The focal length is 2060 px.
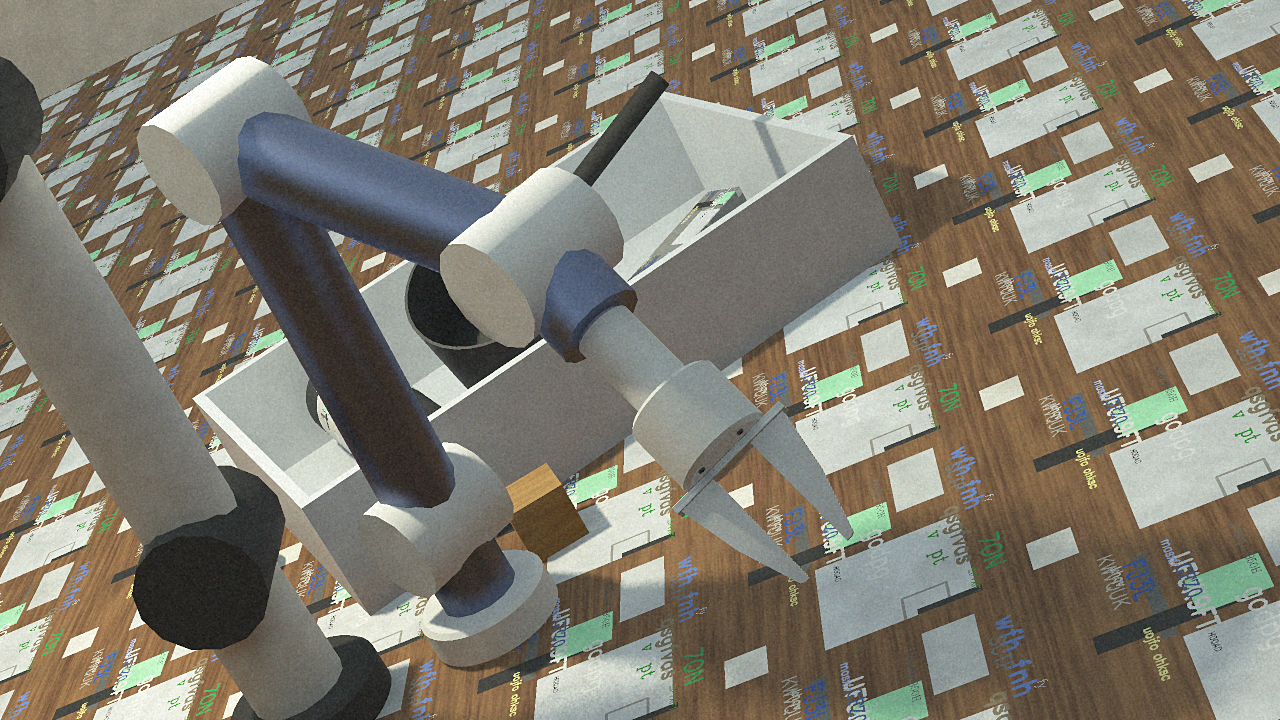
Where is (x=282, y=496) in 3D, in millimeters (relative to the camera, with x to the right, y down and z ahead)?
(-318, 121, 1831)

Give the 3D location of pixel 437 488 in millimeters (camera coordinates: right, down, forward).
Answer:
(-156, 99, 1583)

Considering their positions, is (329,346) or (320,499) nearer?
(329,346)

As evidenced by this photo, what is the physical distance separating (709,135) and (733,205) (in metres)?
0.094

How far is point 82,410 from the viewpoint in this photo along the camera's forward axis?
4.916 feet

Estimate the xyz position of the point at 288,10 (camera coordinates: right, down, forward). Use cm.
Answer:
(-70.6, -70.2, 413.5)

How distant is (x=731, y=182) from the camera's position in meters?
2.184

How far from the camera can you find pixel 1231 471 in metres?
1.395

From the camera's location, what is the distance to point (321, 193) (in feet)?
4.586

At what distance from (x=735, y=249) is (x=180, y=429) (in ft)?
1.818

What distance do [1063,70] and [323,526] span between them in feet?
2.955

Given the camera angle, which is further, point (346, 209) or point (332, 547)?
point (332, 547)

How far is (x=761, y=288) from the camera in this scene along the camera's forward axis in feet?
6.150

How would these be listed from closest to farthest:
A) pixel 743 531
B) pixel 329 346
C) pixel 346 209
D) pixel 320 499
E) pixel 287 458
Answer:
pixel 743 531 → pixel 346 209 → pixel 329 346 → pixel 320 499 → pixel 287 458

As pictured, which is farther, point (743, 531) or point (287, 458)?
point (287, 458)

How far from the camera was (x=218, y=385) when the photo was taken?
2082 mm

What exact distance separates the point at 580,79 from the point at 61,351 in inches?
57.06

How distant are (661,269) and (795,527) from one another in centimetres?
33.3

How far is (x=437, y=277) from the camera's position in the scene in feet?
6.574

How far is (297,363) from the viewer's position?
211.2cm

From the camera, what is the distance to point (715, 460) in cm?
129.8

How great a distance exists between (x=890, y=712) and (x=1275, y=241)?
547 millimetres

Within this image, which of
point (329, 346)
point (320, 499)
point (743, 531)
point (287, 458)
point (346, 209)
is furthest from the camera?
point (287, 458)
